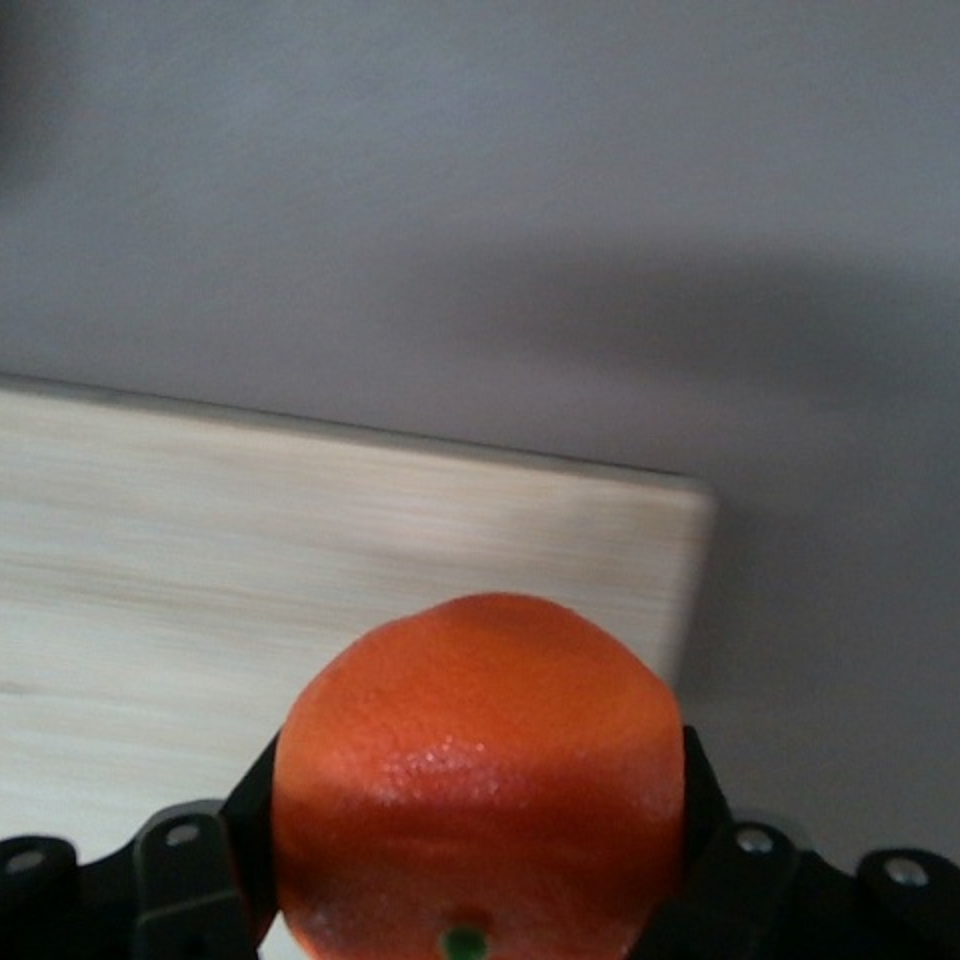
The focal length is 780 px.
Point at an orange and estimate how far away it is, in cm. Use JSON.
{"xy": [481, 765], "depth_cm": 11.2}
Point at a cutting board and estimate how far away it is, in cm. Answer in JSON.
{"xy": [129, 575], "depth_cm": 24.9}
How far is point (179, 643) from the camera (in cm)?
25.7
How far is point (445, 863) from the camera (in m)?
0.110
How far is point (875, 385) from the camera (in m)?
0.237
